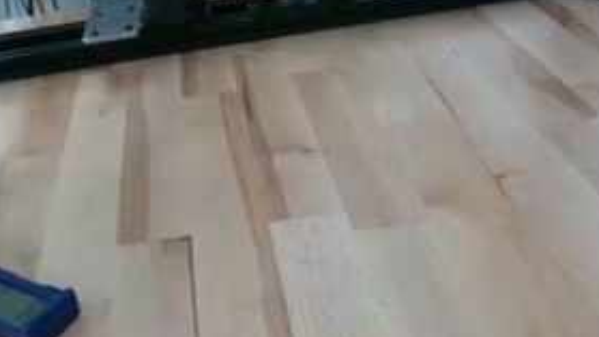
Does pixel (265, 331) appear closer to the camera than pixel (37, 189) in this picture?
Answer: Yes
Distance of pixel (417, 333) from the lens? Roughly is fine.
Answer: 310 mm
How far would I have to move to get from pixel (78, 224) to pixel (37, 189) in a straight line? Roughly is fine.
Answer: 57 mm
